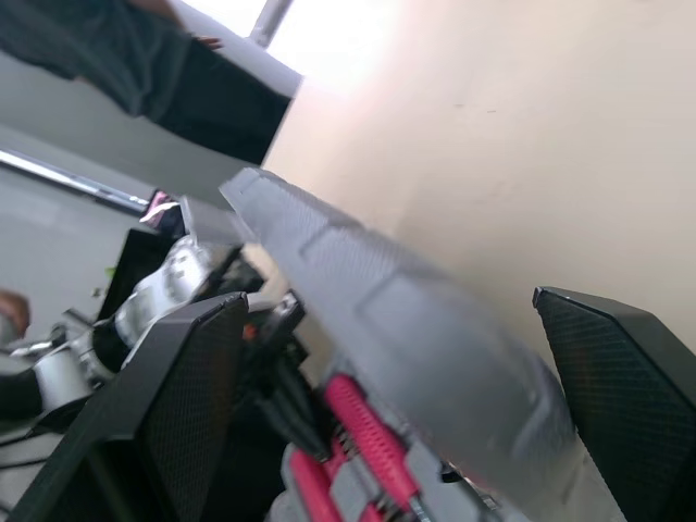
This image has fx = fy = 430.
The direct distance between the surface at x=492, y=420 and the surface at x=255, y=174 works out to 6 inches.
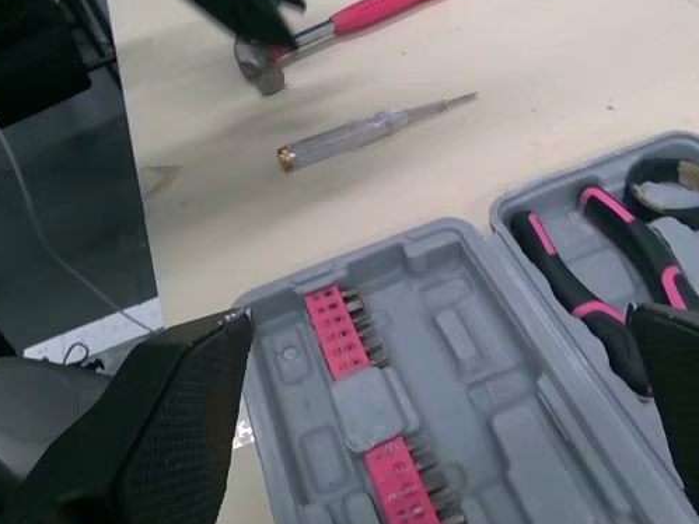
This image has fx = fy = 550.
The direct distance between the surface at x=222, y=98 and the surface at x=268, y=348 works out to 9 inches.
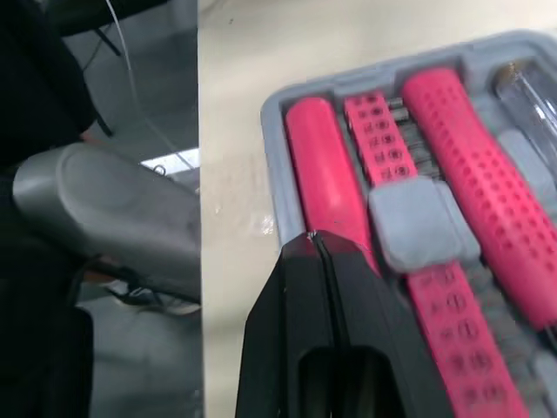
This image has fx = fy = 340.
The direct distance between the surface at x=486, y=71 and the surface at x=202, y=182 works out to 5 inches.
